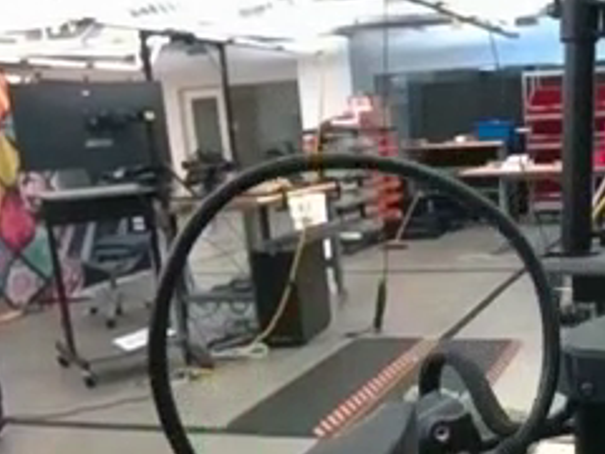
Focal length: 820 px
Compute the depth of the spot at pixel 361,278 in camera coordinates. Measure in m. 5.5 m.
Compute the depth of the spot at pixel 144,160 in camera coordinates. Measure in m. 4.3 m.
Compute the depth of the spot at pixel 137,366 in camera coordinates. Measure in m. 4.2 m.
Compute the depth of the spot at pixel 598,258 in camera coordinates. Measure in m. 1.1 m.
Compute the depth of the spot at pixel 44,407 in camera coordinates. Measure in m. 3.9 m.
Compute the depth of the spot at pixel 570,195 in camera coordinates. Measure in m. 1.2 m.
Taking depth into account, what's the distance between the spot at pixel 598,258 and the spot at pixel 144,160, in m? 3.3 m.
